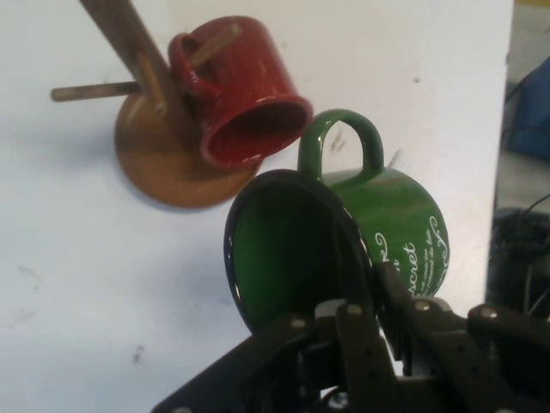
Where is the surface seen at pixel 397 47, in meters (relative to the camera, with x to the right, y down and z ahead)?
(0.120, -0.157, 0.519)

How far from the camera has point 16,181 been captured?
50.0 cm

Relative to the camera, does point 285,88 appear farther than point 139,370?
No

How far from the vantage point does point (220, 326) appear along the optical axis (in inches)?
18.40

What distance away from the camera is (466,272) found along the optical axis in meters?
0.470

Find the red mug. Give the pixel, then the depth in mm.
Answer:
(246, 94), 377 mm

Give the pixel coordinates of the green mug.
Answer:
(344,240)

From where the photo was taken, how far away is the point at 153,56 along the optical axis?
0.321 m

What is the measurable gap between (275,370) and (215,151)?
1.051ft

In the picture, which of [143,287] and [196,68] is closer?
[196,68]

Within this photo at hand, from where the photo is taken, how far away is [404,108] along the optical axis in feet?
1.657

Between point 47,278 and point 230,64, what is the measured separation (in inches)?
10.31

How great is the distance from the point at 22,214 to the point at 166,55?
20.5cm

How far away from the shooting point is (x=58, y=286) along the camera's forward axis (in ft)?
1.571

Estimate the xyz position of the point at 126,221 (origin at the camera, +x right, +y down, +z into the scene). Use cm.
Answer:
(-14.0, 1.5, 48.9)

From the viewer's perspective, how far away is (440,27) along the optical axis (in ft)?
1.714

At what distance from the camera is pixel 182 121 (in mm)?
422

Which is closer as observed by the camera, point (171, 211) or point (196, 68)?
point (196, 68)

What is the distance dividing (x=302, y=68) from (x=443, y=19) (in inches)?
5.89
